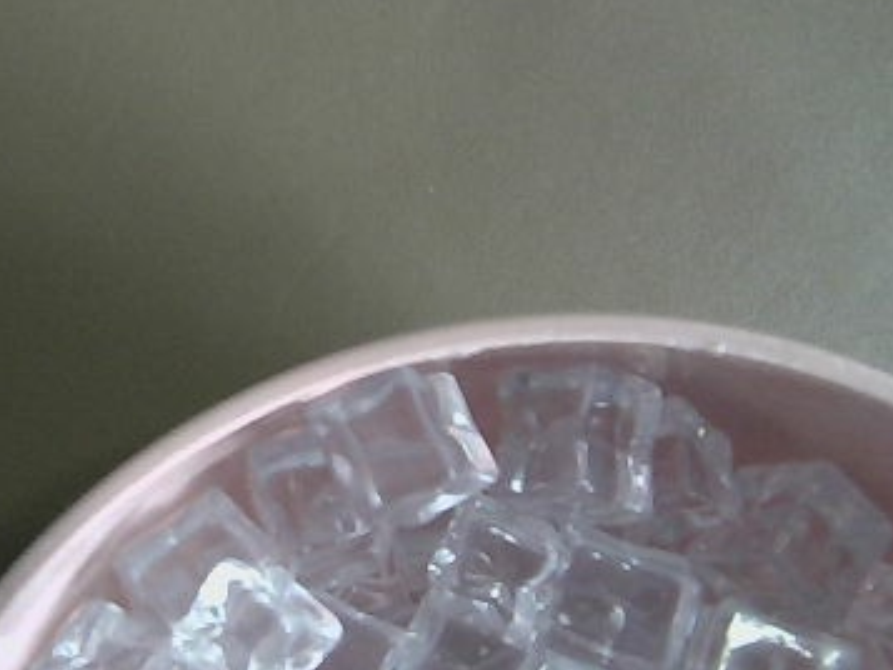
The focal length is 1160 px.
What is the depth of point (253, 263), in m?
0.247
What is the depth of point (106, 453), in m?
0.252
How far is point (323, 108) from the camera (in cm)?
24.3
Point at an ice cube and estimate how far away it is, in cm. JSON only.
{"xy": [256, 628], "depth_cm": 19.2}
